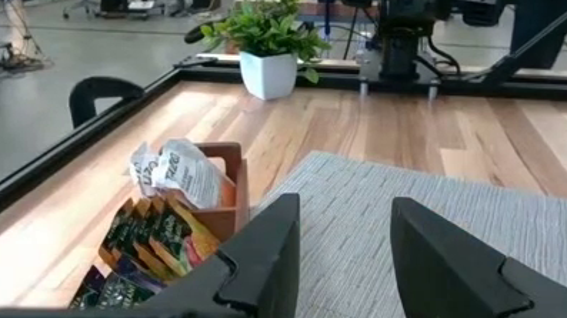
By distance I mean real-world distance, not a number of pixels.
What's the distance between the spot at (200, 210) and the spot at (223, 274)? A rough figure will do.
~27cm
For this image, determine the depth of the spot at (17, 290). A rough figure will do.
~34cm
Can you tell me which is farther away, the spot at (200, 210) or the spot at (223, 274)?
the spot at (200, 210)
